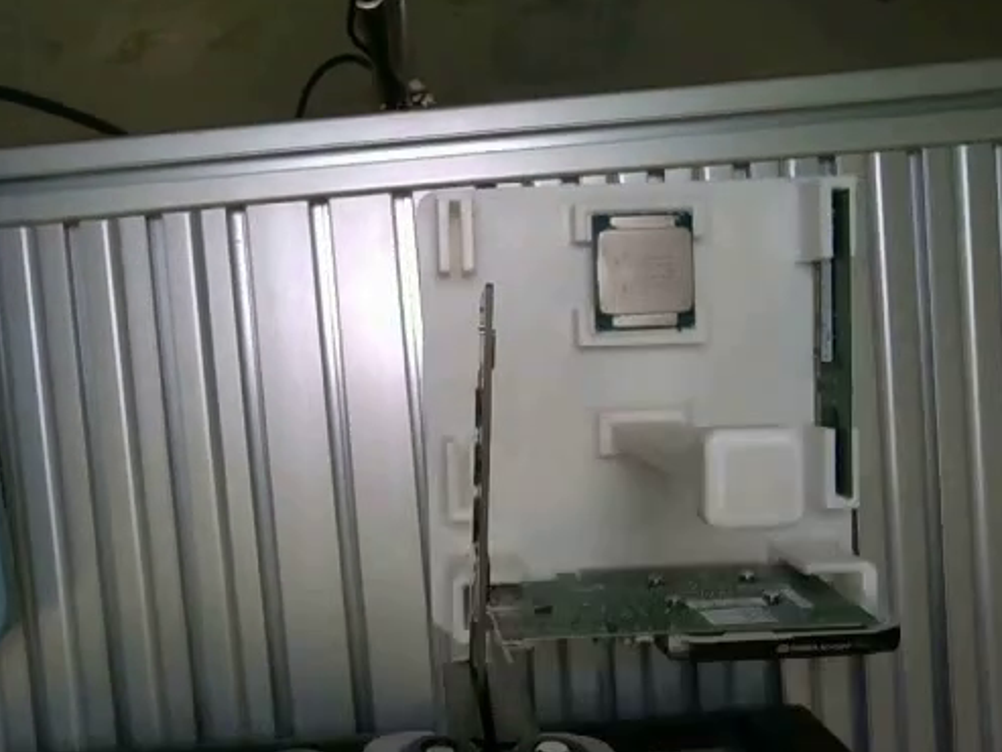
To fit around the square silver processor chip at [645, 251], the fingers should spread 0.04 metres.
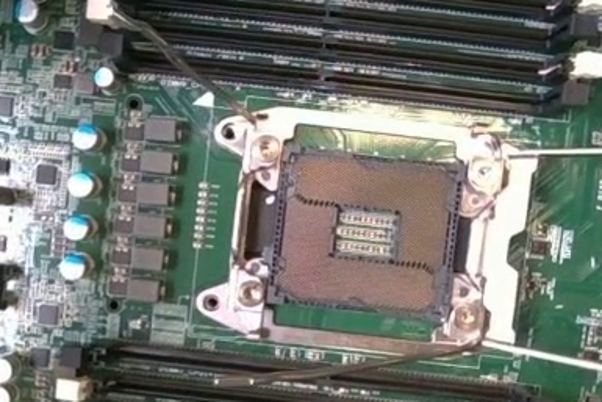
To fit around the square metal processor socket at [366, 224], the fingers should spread 0.06 metres.
